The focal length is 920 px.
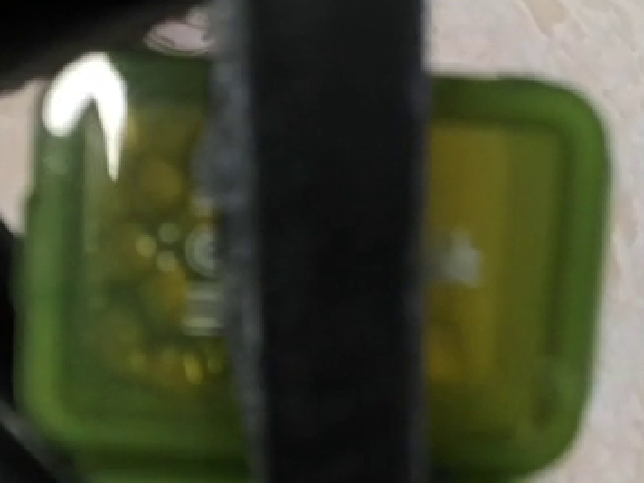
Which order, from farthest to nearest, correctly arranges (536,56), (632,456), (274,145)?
(536,56) > (632,456) > (274,145)

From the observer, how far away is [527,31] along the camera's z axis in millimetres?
401

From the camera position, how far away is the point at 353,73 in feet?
0.149

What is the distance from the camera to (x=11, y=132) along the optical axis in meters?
0.266

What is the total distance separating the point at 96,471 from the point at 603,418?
0.937 ft

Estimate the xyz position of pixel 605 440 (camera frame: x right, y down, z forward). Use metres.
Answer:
(0.099, 0.070, 0.315)

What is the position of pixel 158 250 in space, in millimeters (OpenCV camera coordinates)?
(-11, 1, 62)

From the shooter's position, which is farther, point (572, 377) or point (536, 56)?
point (536, 56)

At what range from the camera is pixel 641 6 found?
45.5 cm

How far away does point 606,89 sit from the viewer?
408 millimetres

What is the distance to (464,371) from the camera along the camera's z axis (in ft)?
0.207

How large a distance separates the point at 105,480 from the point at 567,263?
0.035 metres

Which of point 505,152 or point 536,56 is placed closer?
point 505,152

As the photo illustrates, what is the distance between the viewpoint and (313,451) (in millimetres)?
52

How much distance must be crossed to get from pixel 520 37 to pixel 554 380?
13.93 inches

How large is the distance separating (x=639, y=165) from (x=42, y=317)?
370mm

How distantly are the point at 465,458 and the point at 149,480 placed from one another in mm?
22

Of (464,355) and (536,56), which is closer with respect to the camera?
(464,355)

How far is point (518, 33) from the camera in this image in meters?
0.397

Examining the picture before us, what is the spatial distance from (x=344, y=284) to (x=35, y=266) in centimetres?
2.4

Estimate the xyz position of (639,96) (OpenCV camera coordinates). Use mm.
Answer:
(148, -66, 417)

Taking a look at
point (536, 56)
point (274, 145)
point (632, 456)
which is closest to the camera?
point (274, 145)

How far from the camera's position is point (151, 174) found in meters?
0.061
